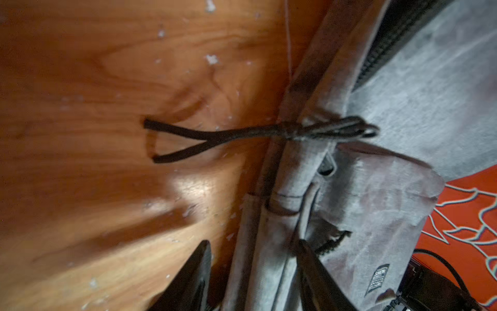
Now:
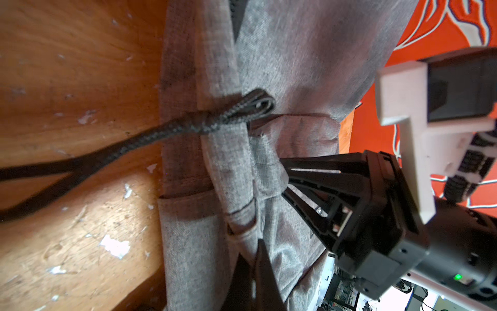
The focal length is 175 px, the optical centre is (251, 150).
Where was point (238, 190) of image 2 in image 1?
moved
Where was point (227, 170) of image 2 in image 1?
moved
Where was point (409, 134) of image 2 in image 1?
moved
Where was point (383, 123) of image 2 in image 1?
moved
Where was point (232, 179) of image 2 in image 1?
moved
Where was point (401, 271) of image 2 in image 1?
moved
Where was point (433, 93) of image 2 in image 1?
moved
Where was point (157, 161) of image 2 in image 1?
[233, 230]
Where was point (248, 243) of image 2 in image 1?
moved
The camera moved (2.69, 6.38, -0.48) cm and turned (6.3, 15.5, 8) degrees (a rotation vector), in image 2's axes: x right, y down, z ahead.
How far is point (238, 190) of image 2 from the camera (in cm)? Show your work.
In image 1: it moved, so can't triangulate
Depth by eye ~ 8.2 cm
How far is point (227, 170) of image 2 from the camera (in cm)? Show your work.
In image 1: it moved, so can't triangulate
Depth by eye ~ 8.0 cm
